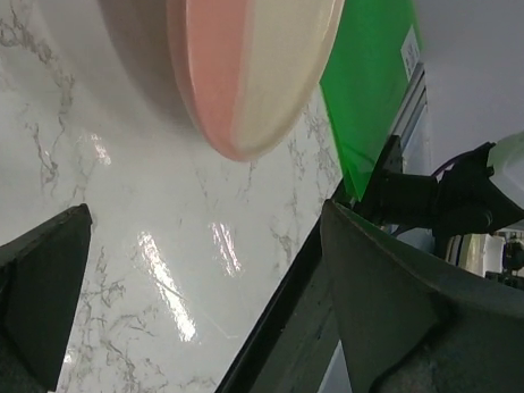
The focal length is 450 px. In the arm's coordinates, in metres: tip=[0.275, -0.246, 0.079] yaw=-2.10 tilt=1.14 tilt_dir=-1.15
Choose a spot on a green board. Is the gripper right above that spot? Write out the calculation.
Green board: pixel (364, 83)
Where the gripper would land: (73, 198)
Gap right in the image ≈ 0.371 m
Gap up in the image ≈ 0.086 m
Image right, in the arm's axes = (cos(yaw), sin(yaw)) = (cos(-2.10), sin(-2.10)) = (-0.505, -0.863)
Image up, in the arm's axes = (-sin(yaw), cos(yaw)) = (0.863, -0.505)
Move = gap right · image right + gap up · image up = 0.371 · (-0.505, -0.863) + 0.086 · (0.863, -0.505) = (-0.113, -0.364) m
Target = tip + move = (0.275, -0.246) + (-0.113, -0.364) = (0.162, -0.610) m
Distance to move = √((-0.113)² + (-0.364)²) = 0.381 m
Lined up (within 0.02 m)? 0.381 ≥ 0.02, so no
